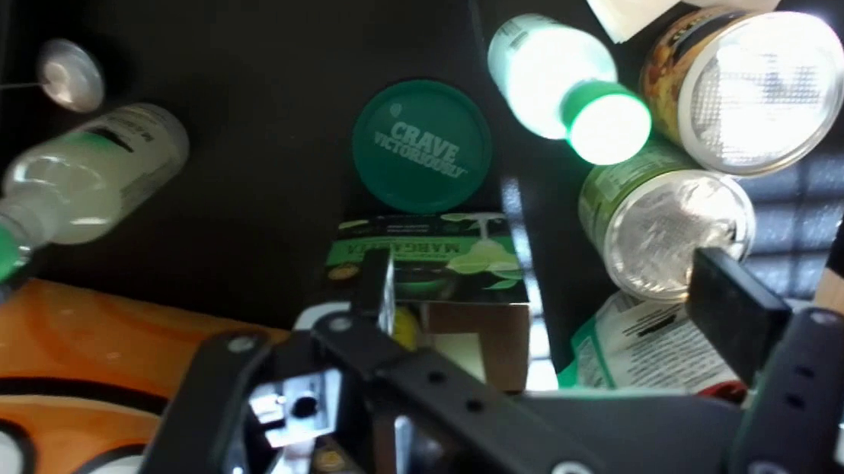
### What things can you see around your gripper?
Cans, bottles, a lid, a box, packaging

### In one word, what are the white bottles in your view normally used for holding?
Liquid

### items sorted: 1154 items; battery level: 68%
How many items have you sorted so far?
1154 items

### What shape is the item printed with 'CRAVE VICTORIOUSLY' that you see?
It is round and flat, like a disc.

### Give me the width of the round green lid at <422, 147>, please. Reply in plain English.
Side to side, the width of the round green lid at <422, 147> is about 8.8cm.

